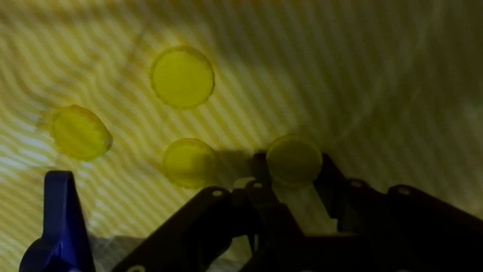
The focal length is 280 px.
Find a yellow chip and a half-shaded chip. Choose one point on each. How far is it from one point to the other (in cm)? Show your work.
Yellow chip: pixel (294, 158), depth ≈ 15.6 cm
Half-shaded chip: pixel (189, 163), depth ≈ 16.5 cm
Difference across the image ≈ 6.1 cm
Depth difference = 16.5 − 15.6 = 0.9 cm
Straight-line distance = √(difference across the image² + depth difference²) = √(6.1² + 0.9²) = 6.2 cm
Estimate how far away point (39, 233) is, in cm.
19.6
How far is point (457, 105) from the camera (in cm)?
13.4
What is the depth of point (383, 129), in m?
0.147
